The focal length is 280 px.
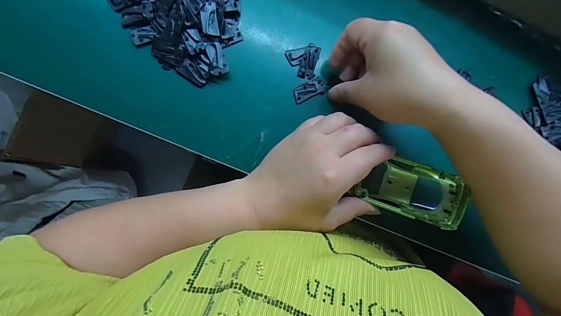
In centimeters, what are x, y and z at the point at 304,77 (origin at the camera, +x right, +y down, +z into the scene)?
(2.6, -8.7, 30.7)

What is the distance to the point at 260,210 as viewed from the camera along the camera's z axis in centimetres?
24.7

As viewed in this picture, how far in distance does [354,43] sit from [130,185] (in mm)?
809

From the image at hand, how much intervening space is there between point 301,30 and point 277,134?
0.386 ft

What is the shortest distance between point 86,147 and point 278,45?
0.712m

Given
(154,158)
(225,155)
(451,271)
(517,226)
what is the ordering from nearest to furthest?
(517,226)
(225,155)
(451,271)
(154,158)

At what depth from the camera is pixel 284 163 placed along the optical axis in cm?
25.2

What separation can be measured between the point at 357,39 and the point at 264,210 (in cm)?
17.3

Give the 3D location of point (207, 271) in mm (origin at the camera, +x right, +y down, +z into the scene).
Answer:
(-46, 71, 179)

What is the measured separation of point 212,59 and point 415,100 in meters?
0.195

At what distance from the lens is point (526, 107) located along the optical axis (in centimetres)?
33.0

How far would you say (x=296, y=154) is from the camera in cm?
24.9

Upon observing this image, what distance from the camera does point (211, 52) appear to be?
0.289 metres

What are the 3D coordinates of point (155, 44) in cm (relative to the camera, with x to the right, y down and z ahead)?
(-12.7, -11.5, 28.9)

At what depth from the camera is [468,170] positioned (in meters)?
0.236

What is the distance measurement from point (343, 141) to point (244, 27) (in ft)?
0.547

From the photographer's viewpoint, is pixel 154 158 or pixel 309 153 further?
pixel 154 158

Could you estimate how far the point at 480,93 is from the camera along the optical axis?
21.4 cm

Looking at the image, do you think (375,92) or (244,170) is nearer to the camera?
(375,92)

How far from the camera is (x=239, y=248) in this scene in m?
0.197

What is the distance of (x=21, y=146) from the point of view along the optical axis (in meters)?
0.605

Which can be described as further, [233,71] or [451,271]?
[451,271]

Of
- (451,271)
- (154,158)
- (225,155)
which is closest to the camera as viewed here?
(225,155)
